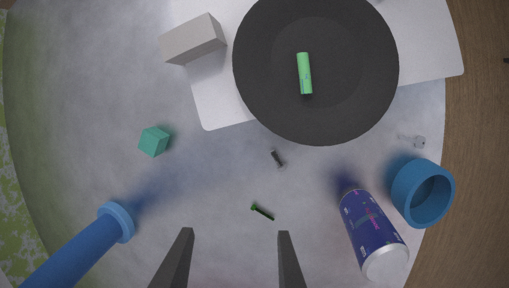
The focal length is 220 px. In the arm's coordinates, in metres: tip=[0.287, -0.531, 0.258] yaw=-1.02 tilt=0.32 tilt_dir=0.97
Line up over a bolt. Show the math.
Bolt: at (278, 161)
Where the gripper would land: (268, 142)
Error right in the picture ≈ 0.015 m
Error up in the picture ≈ -0.023 m
Picture right, in the arm's axes = (cos(yaw), sin(yaw)) = (cos(-1.02), sin(-1.02)) = (0.523, -0.852)
Picture up, in the arm's axes = (-sin(yaw), cos(yaw)) = (0.852, 0.523)
Move = error right * picture right + error up * picture up = 0.015 * (0.523, -0.852) + (-0.023) * (0.852, 0.523) = (-0.012, -0.025) m
Target = tip + move = (0.287, -0.531) + (-0.012, -0.025) = (0.275, -0.556) m
Length of the move = sqrt((-0.012)^2 + (-0.025)^2) = 0.028 m
Lined up to begin with (within 0.02 m)? 0.028 >= 0.02, so no
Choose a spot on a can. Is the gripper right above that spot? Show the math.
Can: at (373, 237)
Where the gripper would land: (268, 142)
Error right in the picture ≈ 0.117 m
Error up in the picture ≈ -0.066 m
Picture right, in the arm's axes = (cos(yaw), sin(yaw)) = (cos(-1.02), sin(-1.02)) = (0.523, -0.852)
Picture up, in the arm's axes = (-sin(yaw), cos(yaw)) = (0.852, 0.523)
Move = error right * picture right + error up * picture up = 0.117 * (0.523, -0.852) + (-0.066) * (0.852, 0.523) = (0.005, -0.134) m
Target = tip + move = (0.287, -0.531) + (0.005, -0.134) = (0.292, -0.665) m
Length of the move = sqrt(0.005^2 + (-0.134)^2) = 0.134 m
Lined up (within 0.02 m)? 0.134 >= 0.02, so no
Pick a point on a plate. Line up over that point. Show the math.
Plate: at (336, 63)
Where the gripper would land: (268, 142)
Error right in the picture ≈ 0.085 m
Error up in the picture ≈ 0.105 m
Picture right, in the arm's axes = (cos(yaw), sin(yaw)) = (cos(-1.02), sin(-1.02)) = (0.523, -0.852)
Picture up, in the arm's axes = (-sin(yaw), cos(yaw)) = (0.852, 0.523)
Move = error right * picture right + error up * picture up = 0.085 * (0.523, -0.852) + 0.105 * (0.852, 0.523) = (0.134, -0.018) m
Target = tip + move = (0.287, -0.531) + (0.134, -0.018) = (0.421, -0.549) m
Length of the move = sqrt(0.134^2 + (-0.018)^2) = 0.135 m
Lined up to begin with (within 0.02 m)? 0.135 >= 0.02, so no
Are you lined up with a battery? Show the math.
Battery: at (304, 73)
Where the gripper would land: (268, 142)
Error right in the picture ≈ 0.043 m
Error up in the picture ≈ 0.090 m
Picture right, in the arm's axes = (cos(yaw), sin(yaw)) = (cos(-1.02), sin(-1.02)) = (0.523, -0.852)
Picture up, in the arm's axes = (-sin(yaw), cos(yaw)) = (0.852, 0.523)
Move = error right * picture right + error up * picture up = 0.043 * (0.523, -0.852) + 0.090 * (0.852, 0.523) = (0.099, 0.010) m
Target = tip + move = (0.287, -0.531) + (0.099, 0.010) = (0.386, -0.521) m
Length of the move = sqrt(0.099^2 + 0.010^2) = 0.100 m
Lined up (within 0.02 m)? 0.100 >= 0.02, so no
